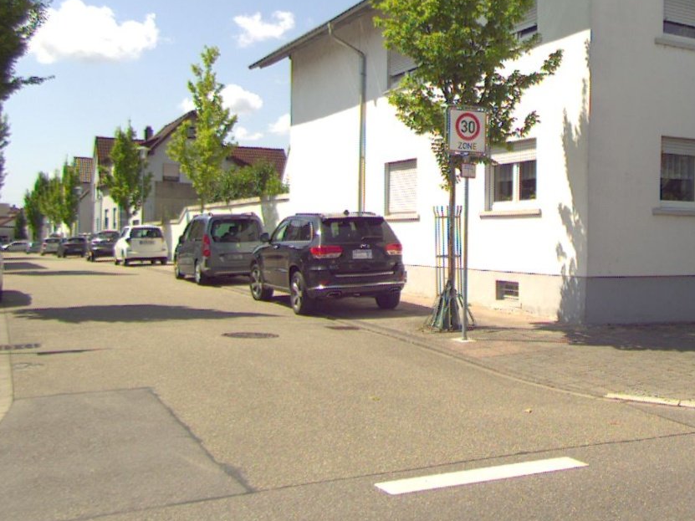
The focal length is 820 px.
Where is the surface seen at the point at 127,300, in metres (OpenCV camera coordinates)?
(-4.18, 0.72, 16.70)

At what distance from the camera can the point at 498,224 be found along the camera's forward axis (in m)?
14.9

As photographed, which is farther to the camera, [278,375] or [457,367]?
[457,367]

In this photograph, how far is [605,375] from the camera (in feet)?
30.6

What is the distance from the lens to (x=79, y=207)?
8150cm

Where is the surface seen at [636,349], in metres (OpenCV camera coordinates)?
(3.93, 1.17, 10.86)

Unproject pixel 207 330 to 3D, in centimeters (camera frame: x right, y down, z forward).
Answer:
(-196, 96, 1227)

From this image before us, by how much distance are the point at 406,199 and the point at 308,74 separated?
7.11 metres

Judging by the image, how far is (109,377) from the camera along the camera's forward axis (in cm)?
871

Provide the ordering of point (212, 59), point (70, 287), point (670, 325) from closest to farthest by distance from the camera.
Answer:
point (670, 325) < point (70, 287) < point (212, 59)

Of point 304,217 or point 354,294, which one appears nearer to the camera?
point 354,294

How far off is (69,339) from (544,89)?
818 centimetres

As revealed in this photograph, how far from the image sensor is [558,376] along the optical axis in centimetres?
923

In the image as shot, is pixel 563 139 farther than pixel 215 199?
No

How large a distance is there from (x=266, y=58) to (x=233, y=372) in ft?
58.2

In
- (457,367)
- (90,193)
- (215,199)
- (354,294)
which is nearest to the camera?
(457,367)

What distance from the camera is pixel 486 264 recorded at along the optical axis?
50.2 ft

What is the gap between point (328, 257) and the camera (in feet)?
46.9

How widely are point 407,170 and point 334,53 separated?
17.0 ft

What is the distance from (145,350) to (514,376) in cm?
443

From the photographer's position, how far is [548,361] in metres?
10.1

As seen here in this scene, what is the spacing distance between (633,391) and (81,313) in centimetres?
973

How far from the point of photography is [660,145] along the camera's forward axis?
1350cm
